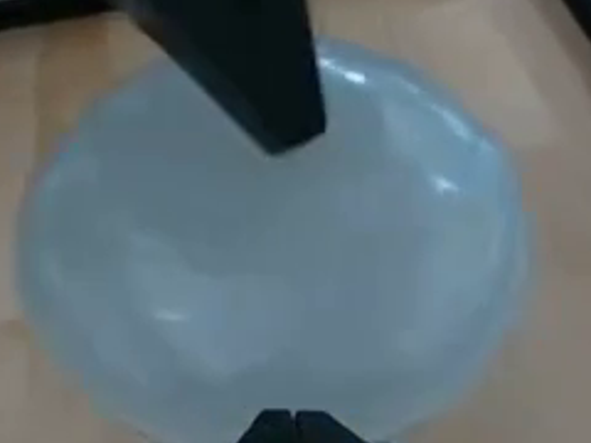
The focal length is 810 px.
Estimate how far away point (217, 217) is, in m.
0.145
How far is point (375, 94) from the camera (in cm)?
14.8
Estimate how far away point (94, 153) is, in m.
0.155
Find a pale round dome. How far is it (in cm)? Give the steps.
Location: (252, 279)
Edge pixels: (18, 275), (523, 224)
Size in the image = sqrt((523 - 18)^2 + (275 - 224)^2) = 508 px
Physical size ≈ 9.3 cm
Depth = focal length * physical size / size in the image = 810 * 9.3 / 508 = 14.8 cm
